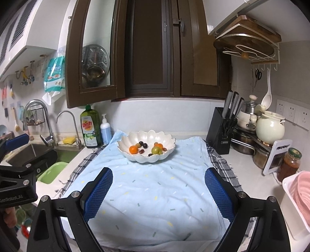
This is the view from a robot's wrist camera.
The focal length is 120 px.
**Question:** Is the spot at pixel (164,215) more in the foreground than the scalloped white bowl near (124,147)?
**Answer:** Yes

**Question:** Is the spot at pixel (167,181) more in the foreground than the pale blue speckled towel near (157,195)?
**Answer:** No

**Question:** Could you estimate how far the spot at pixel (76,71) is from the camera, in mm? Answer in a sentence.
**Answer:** The spot at pixel (76,71) appears at a camera distance of 437 millimeters.

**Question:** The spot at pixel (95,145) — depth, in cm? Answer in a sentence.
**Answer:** In this image, the depth of the spot at pixel (95,145) is roughly 67 centimeters.

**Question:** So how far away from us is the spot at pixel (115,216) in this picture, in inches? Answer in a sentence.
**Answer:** The estimated depth of the spot at pixel (115,216) from the camera is 11 inches.

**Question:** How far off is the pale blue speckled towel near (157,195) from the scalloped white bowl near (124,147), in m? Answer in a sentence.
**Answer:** A string stretched from the scalloped white bowl near (124,147) to the pale blue speckled towel near (157,195) would measure 0.34 meters.

